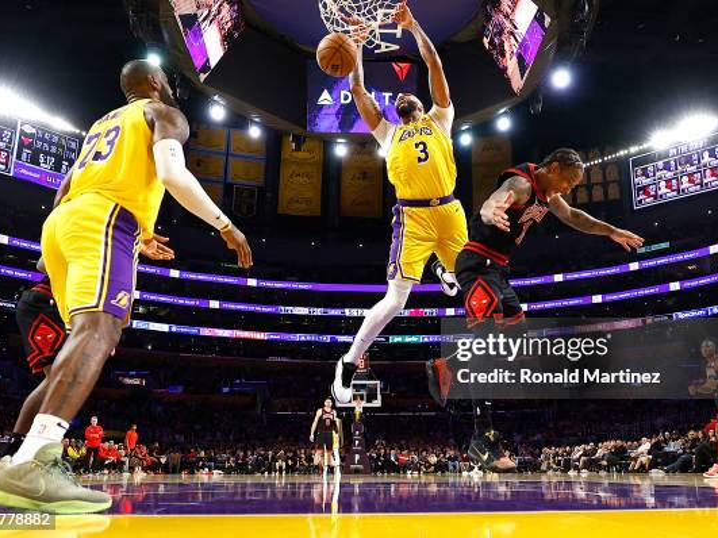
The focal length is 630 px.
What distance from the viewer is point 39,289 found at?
530 centimetres

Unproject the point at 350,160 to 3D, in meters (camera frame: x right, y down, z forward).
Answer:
(-0.41, -5.59, 32.38)

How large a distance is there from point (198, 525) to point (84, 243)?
1.38 m

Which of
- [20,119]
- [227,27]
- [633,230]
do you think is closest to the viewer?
[227,27]

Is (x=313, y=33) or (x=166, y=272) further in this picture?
(x=166, y=272)

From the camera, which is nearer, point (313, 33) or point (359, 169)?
point (313, 33)

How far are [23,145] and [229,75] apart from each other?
17.4m

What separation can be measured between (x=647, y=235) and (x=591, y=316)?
520 cm

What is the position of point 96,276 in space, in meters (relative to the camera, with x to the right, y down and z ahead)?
(-1.20, 0.03, 2.91)

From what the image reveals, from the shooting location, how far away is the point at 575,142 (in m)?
32.9

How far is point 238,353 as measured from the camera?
34957 millimetres

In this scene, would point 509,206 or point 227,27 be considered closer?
point 509,206

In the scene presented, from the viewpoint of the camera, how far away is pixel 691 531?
227 centimetres

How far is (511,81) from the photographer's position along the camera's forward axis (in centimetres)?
1460

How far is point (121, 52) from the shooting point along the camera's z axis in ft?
79.1

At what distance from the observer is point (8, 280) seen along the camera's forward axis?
29.2 m

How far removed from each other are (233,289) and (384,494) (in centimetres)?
3204

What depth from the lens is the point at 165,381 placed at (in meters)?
33.1

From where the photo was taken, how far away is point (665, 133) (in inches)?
1216

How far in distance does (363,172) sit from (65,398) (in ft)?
100

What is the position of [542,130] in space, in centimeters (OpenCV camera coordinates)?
(930, -701, 3180)

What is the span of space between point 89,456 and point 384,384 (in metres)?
21.8

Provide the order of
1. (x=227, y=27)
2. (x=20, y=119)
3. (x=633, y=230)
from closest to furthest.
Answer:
(x=227, y=27)
(x=20, y=119)
(x=633, y=230)
